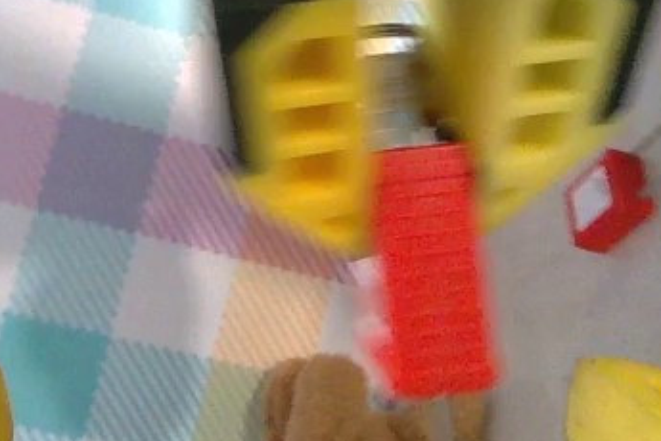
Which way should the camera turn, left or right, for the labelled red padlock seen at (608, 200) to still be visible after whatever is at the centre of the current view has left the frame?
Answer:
right
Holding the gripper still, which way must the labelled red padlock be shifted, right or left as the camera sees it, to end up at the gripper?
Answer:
left
